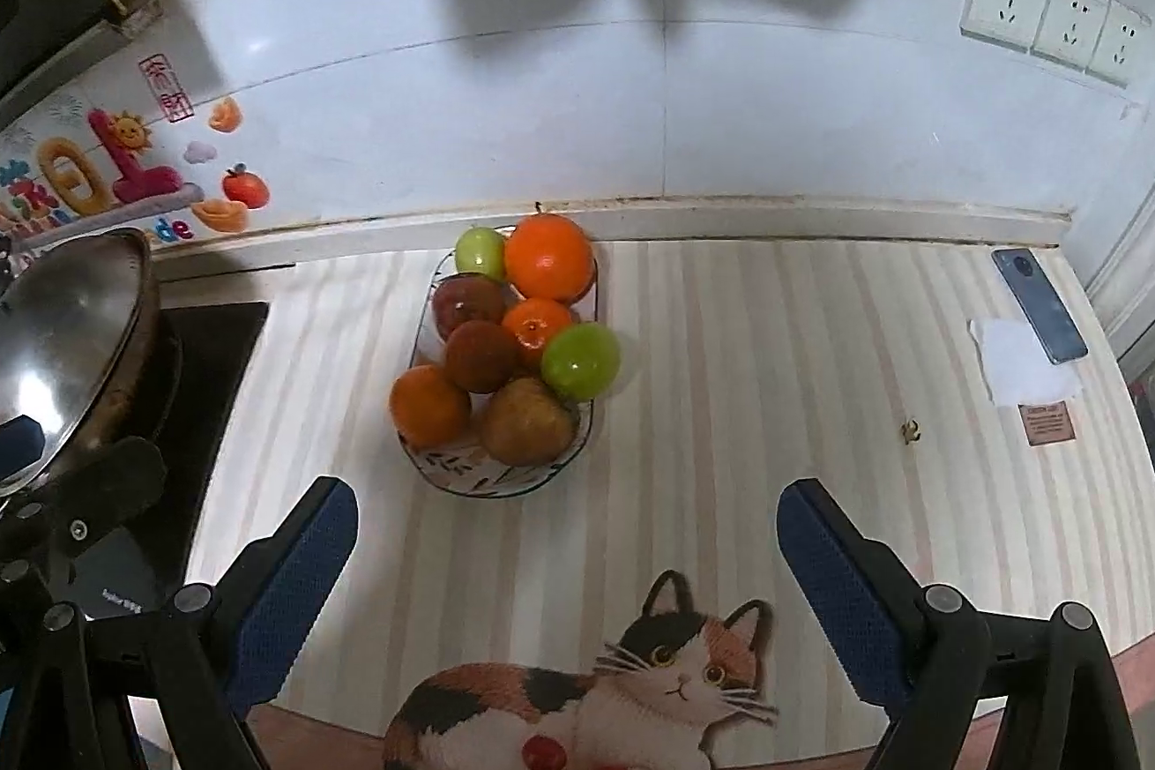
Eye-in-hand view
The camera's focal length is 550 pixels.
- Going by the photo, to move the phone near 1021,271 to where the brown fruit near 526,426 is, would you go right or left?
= left
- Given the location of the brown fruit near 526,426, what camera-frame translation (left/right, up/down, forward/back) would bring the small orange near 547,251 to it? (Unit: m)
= left 0.011; down 0.130; back 0.079
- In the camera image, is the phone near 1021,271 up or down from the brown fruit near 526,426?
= up
